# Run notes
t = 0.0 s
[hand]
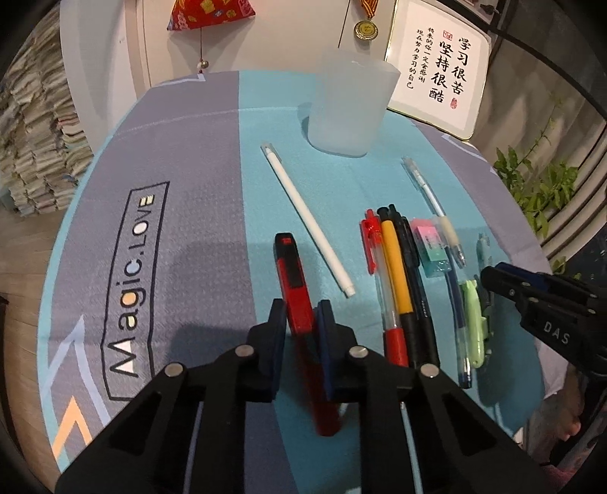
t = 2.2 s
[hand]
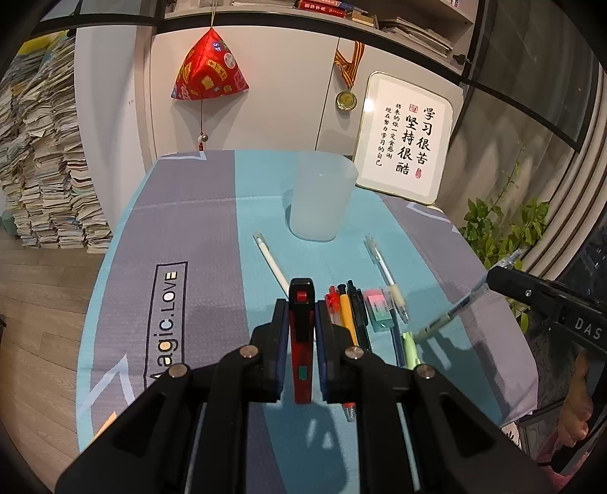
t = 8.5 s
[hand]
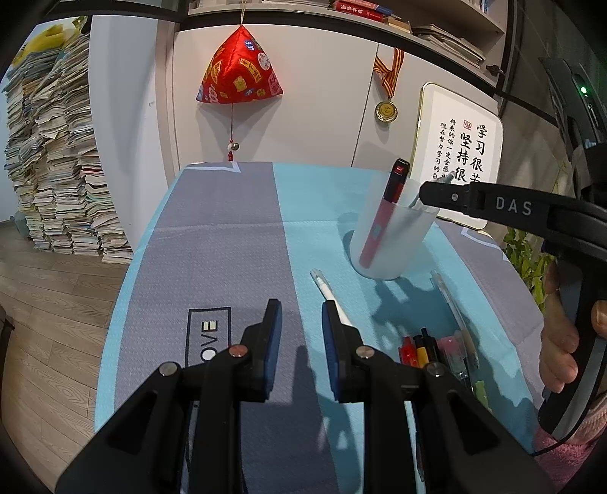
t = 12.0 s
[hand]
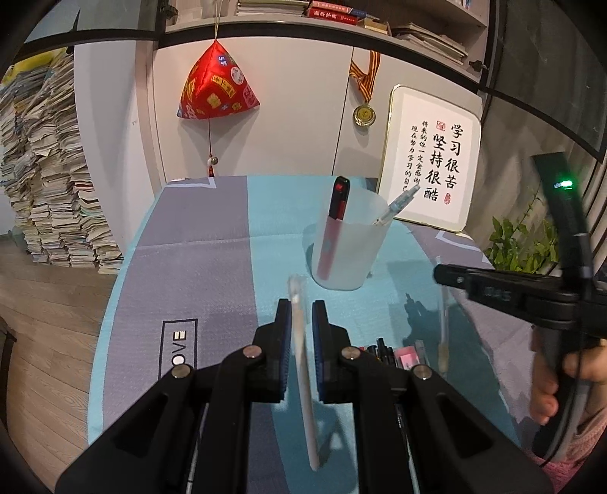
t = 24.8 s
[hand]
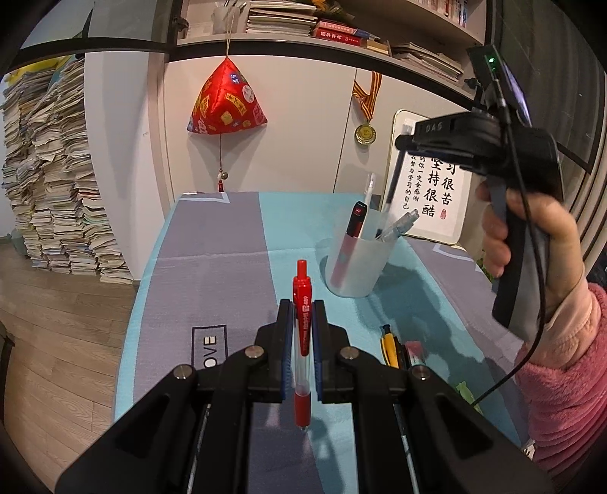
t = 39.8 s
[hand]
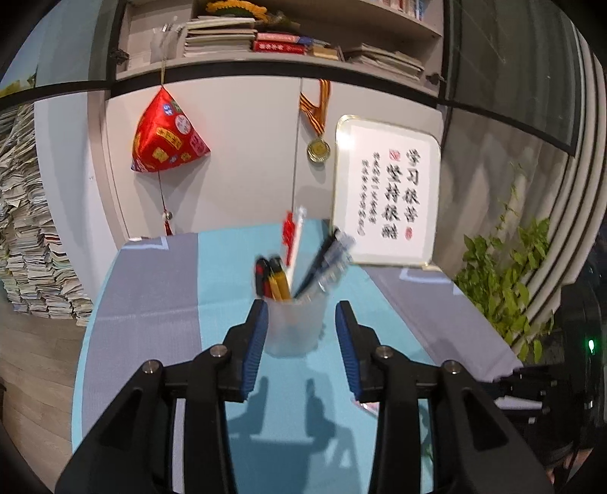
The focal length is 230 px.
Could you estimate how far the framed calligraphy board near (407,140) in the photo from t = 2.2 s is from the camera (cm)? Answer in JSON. {"estimate_cm": 37.9}
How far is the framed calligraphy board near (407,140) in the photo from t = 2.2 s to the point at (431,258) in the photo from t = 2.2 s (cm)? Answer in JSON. {"estimate_cm": 22.9}
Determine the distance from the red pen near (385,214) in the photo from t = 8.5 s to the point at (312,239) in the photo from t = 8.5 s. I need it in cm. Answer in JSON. {"estimate_cm": 10.5}
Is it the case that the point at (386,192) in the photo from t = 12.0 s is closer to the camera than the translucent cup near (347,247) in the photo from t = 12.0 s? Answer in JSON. {"estimate": false}
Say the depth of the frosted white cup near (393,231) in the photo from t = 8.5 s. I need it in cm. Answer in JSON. {"estimate_cm": 19.6}
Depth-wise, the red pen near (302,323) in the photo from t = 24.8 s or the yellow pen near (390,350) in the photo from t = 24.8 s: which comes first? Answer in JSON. {"estimate": "red pen"}
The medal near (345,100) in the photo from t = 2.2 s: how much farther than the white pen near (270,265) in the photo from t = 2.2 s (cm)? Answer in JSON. {"estimate_cm": 32.3}
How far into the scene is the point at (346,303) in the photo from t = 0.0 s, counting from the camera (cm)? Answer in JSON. {"estimate_cm": 13.4}
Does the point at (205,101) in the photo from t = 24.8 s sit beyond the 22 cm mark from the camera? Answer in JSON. {"estimate": true}
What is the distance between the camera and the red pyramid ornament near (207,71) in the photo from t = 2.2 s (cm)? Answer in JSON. {"estimate_cm": 35.0}
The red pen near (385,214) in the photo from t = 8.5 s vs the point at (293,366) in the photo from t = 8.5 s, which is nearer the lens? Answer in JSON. {"estimate": "point at (293,366) in the photo from t = 8.5 s"}
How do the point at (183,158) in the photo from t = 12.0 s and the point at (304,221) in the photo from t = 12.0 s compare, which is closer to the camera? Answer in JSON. {"estimate": "point at (304,221) in the photo from t = 12.0 s"}
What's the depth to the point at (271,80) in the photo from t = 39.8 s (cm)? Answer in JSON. {"estimate_cm": 45.3}
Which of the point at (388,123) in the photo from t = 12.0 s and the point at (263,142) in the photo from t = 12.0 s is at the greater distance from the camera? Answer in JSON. {"estimate": "point at (263,142) in the photo from t = 12.0 s"}
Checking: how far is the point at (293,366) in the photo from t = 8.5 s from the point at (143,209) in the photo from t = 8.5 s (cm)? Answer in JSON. {"estimate_cm": 68.2}
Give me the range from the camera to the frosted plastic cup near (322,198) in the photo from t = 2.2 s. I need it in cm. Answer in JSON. {"estimate_cm": 24.8}
